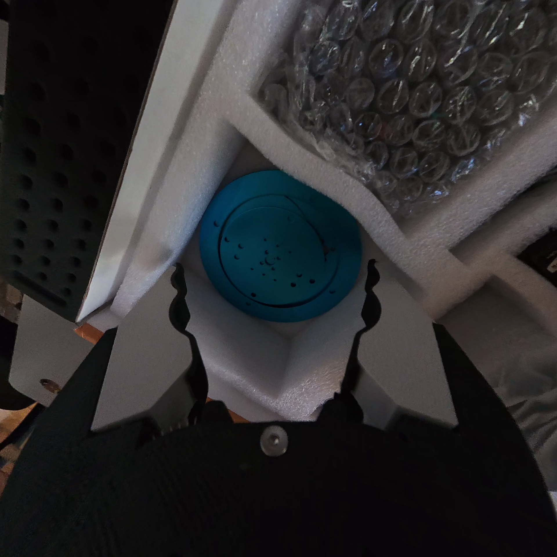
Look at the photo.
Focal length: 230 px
How far from the camera would you say the surface at x=426, y=289 is? Answer: 106 mm.
Please verify whether the lens is less than 200 mm from the surface at x=147, y=213. Answer yes or no. Answer: Yes.
Okay, how far behind the surface at x=305, y=112 does the surface at x=315, y=290 sit? Answer: 99 mm.
Guess how far the surface at x=462, y=190 is from the lens. Answer: 86 mm.
Which has more distance from the camera: the surface at x=543, y=378 or the surface at x=464, y=50? Answer: The surface at x=543, y=378.
